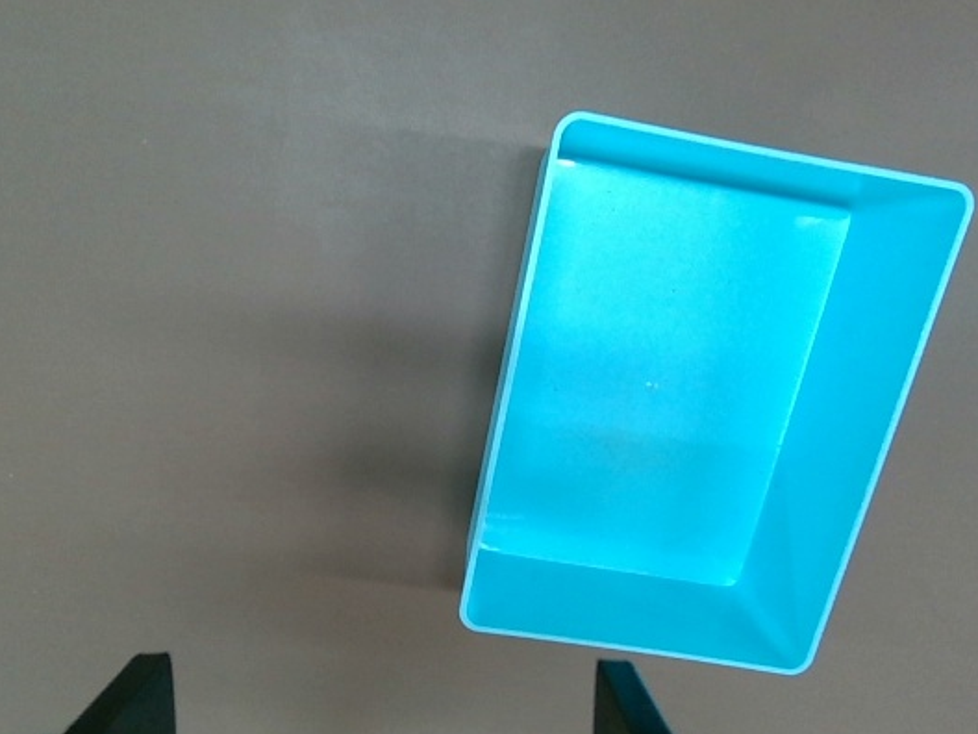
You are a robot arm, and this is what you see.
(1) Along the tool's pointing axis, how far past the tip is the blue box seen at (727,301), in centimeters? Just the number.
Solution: 35.2
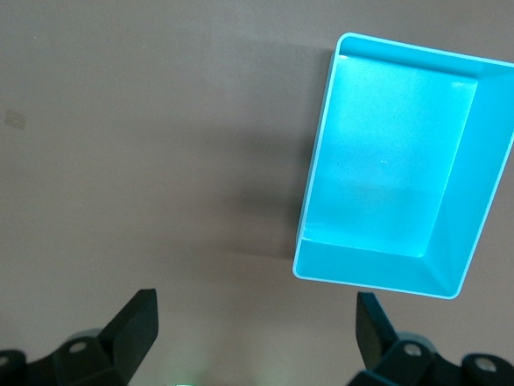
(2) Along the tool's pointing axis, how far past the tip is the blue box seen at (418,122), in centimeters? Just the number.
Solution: 35.2
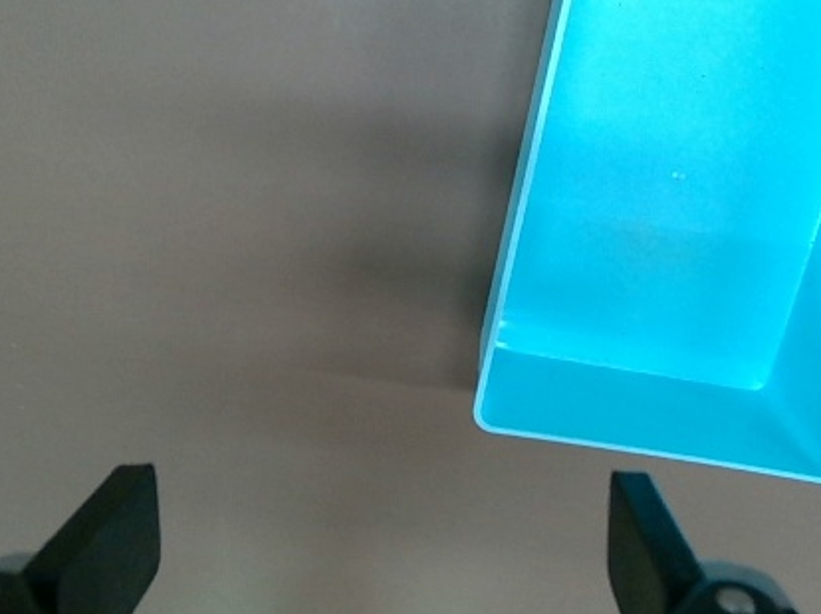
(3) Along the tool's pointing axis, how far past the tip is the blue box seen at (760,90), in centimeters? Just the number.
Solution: 36.0
